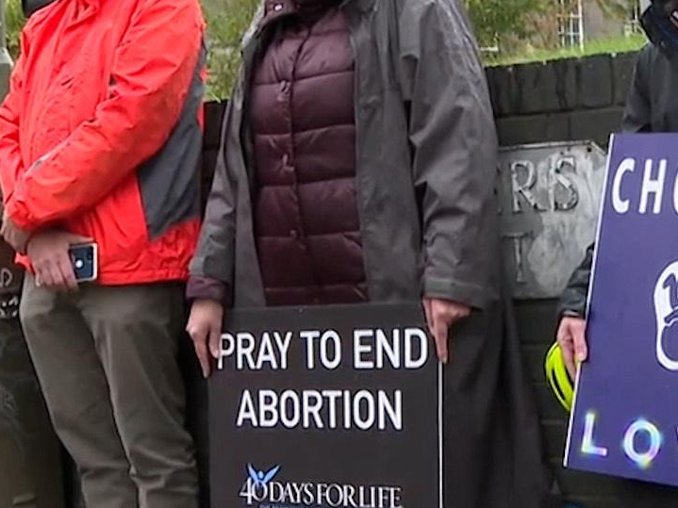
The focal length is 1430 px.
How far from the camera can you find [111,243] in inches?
162

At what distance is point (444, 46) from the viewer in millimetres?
3508

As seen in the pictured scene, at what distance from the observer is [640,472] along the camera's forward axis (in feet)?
9.93

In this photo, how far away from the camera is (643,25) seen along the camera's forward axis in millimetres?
3213

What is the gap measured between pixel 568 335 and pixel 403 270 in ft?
1.67

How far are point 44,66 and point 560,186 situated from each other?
1.62 m

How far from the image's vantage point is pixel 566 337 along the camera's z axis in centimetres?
319

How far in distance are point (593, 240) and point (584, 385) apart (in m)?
0.48

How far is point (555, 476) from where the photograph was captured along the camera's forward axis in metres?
3.67

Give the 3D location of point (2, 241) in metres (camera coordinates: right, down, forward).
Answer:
(-1.03, -0.04, 4.67)

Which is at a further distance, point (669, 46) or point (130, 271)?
point (130, 271)

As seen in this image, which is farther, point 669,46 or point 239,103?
point 239,103

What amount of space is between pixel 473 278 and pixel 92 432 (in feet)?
5.08

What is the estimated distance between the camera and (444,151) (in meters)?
3.44

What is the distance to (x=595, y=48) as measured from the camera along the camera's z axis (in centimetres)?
378

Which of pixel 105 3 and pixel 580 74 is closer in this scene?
pixel 580 74

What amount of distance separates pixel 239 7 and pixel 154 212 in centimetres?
1857

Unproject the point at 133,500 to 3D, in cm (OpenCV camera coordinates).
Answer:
(-61, 75, 445)

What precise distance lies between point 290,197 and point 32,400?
1.45 meters

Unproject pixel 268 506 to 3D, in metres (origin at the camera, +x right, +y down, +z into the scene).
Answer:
(-0.18, 0.66, 3.77)

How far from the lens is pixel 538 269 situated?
366 cm
